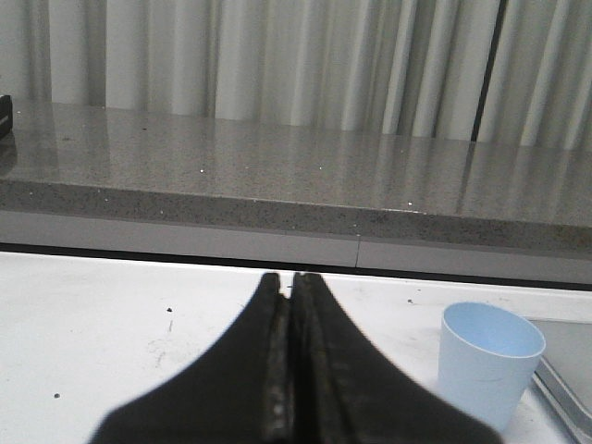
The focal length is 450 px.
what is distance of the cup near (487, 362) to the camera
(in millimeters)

330

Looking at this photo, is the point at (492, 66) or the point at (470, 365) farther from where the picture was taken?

point at (492, 66)

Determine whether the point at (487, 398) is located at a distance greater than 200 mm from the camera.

yep

